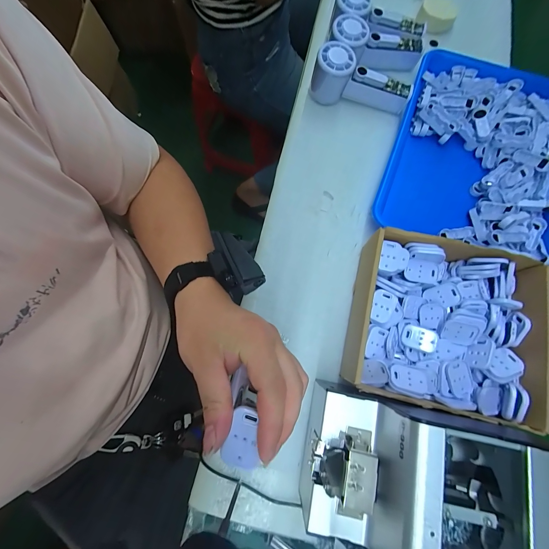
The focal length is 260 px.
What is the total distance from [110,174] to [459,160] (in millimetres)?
492

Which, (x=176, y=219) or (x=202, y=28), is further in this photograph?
(x=202, y=28)

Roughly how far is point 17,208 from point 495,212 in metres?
0.518

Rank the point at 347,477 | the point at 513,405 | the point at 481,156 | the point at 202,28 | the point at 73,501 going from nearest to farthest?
1. the point at 347,477
2. the point at 513,405
3. the point at 73,501
4. the point at 481,156
5. the point at 202,28

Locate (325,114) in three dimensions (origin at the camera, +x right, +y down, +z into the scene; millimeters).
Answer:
(86, -269, 446)

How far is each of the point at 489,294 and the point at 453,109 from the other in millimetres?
286

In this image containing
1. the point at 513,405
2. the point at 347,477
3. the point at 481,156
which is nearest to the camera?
the point at 347,477

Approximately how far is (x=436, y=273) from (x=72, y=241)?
0.396m

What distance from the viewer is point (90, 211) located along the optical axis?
253 millimetres

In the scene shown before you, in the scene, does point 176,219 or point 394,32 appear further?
point 394,32

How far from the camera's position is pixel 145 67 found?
1225 mm

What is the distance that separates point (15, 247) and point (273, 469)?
0.337 meters

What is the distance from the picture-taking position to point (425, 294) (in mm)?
342

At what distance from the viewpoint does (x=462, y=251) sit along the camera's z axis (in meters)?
0.325

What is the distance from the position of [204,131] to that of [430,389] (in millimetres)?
1204

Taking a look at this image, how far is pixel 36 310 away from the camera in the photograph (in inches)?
8.67

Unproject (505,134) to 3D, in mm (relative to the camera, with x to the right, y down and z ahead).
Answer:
(334, -203, 384)

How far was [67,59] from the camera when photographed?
221 millimetres

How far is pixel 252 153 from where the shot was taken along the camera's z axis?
105.7 cm

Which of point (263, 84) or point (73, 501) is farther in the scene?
point (263, 84)

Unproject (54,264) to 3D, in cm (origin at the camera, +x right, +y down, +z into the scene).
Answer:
(-18.3, -0.8, 21.8)

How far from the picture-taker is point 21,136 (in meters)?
0.178

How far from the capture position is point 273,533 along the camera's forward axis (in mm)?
298
